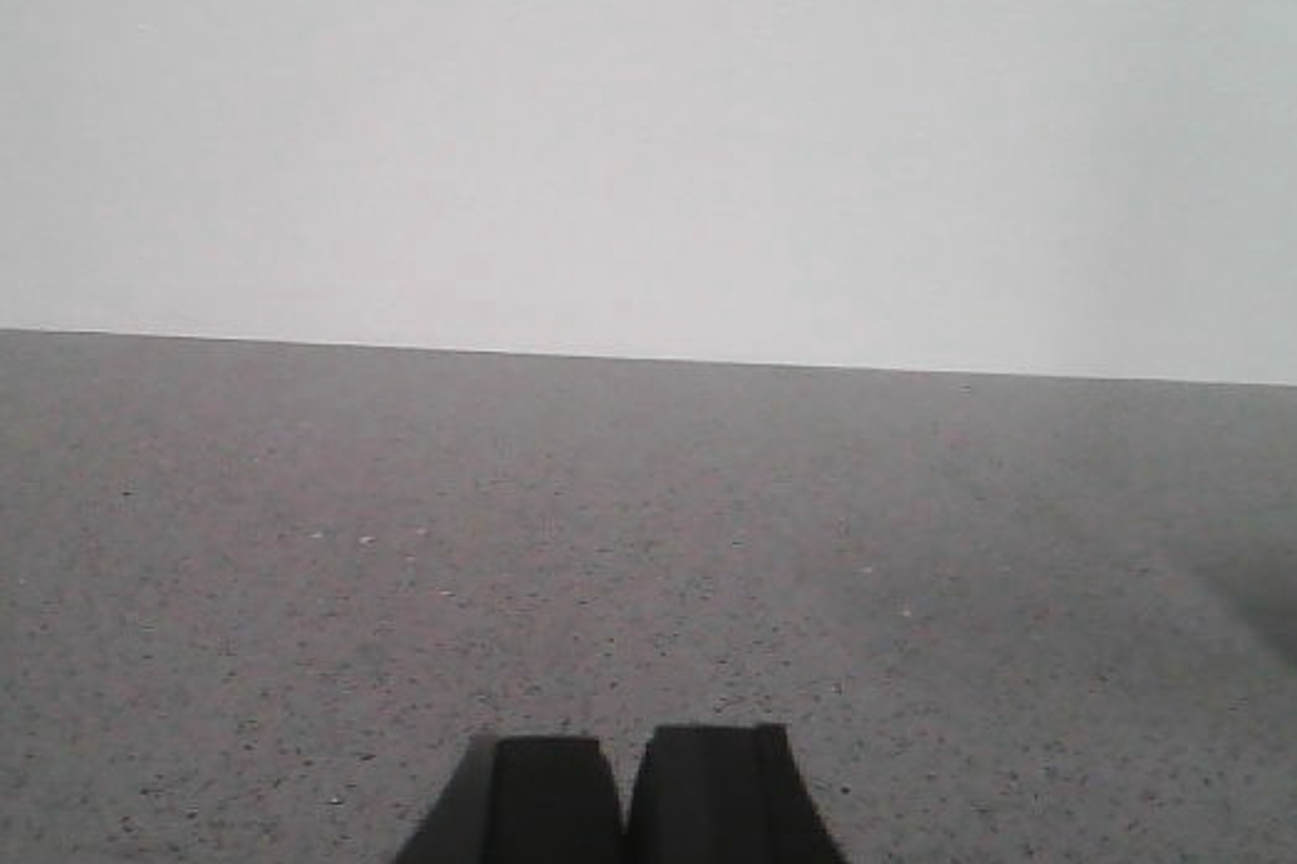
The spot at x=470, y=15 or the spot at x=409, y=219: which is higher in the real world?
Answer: the spot at x=470, y=15
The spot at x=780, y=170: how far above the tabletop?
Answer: 0.106 m
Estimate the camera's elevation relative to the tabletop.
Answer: 0.186 m
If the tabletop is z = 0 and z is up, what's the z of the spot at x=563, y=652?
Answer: 0.000 m
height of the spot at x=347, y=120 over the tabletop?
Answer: 0.118 m
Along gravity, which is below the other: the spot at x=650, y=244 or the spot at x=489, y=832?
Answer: the spot at x=650, y=244
